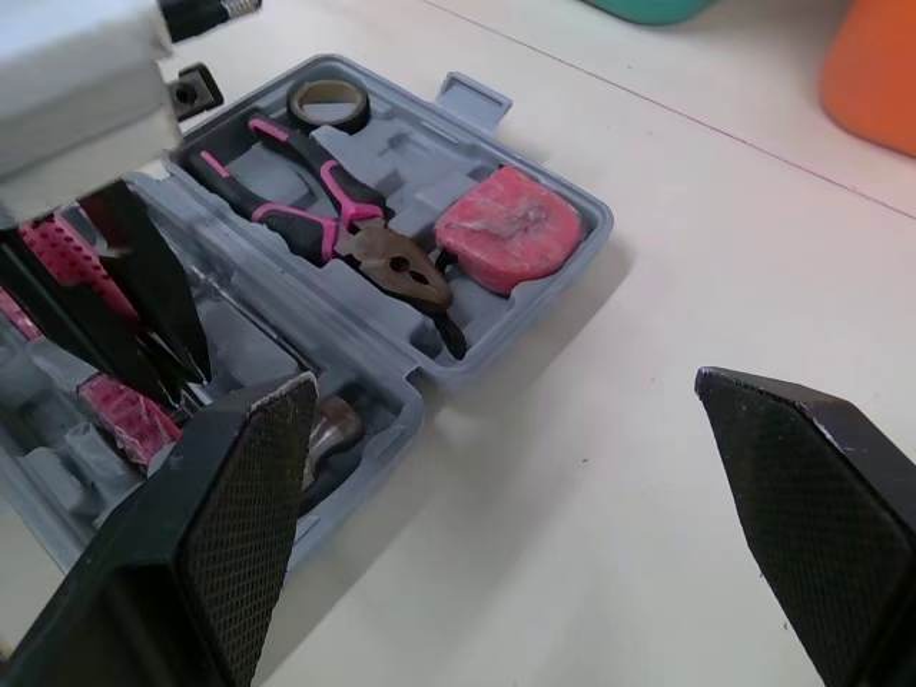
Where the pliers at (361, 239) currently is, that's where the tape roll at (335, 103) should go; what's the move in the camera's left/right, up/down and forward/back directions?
2.5 cm to the right, 8.8 cm down, 6.0 cm back

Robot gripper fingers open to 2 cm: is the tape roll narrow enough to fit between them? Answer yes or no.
no

